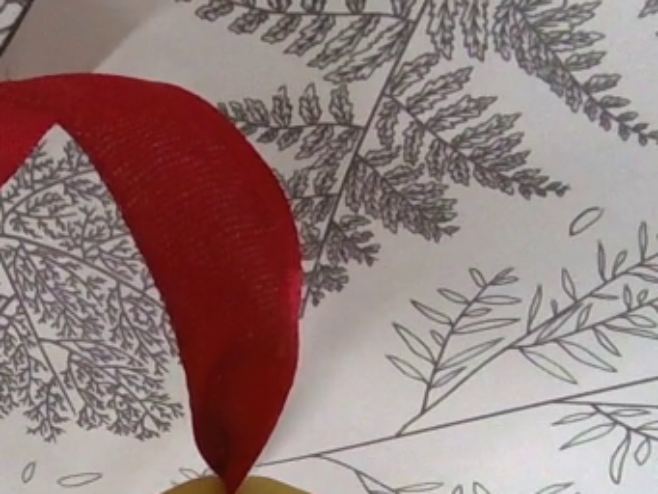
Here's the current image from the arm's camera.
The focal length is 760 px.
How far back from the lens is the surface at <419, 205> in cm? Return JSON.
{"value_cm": 10.5}
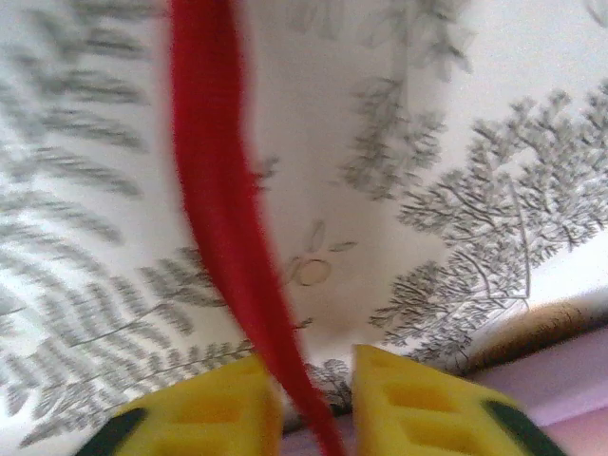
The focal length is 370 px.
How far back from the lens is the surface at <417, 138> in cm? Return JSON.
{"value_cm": 6.2}
